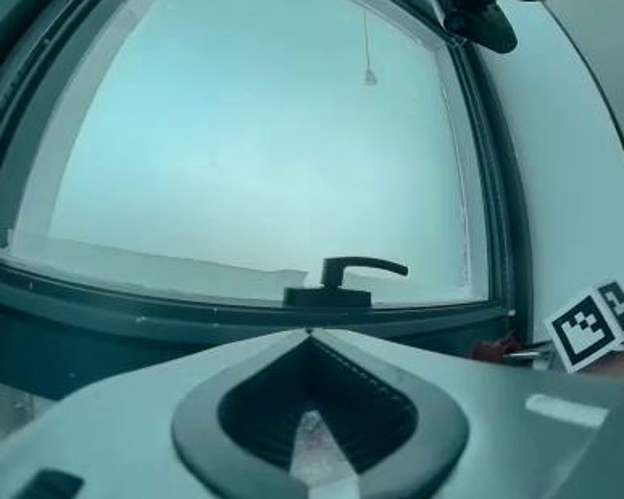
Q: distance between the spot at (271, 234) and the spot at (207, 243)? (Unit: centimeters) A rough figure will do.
Estimated: 8 cm.
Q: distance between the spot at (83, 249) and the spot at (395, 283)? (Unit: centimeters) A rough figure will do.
Estimated: 43 cm.
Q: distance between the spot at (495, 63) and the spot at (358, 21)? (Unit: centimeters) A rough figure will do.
Estimated: 43 cm.
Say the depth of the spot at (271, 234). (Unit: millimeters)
About 303 mm from the camera.
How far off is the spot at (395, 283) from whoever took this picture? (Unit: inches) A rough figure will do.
Estimated at 15 in.
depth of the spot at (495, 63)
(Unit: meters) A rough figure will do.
0.49 m from the camera.
